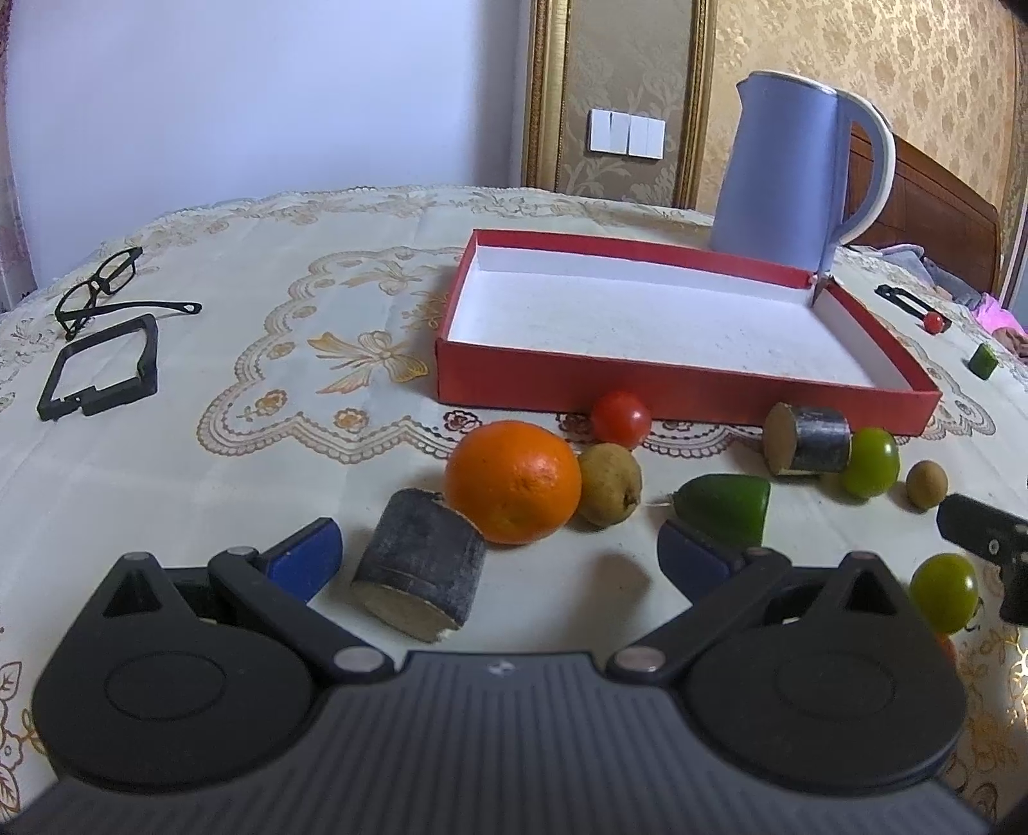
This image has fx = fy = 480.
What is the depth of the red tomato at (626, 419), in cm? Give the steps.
Real size ≈ 2.7 cm
Edges: (591, 411), (651, 426)
Size in the image = √((651 - 591)² + (426 - 411)²) = 62 px
Distance = focal length · real size / size in the image = 480 · 2.7 / 62 = 20.9 cm
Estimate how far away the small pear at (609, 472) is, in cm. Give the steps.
Real size ≈ 3.1 cm
Edges: (609, 527), (610, 442)
Size in the image = √((610 - 609)² + (527 - 442)²) = 85 px
Distance = focal length · real size / size in the image = 480 · 3.1 / 85 = 17.5 cm
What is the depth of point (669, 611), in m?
0.143
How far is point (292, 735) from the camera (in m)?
0.043
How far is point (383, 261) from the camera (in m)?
0.386
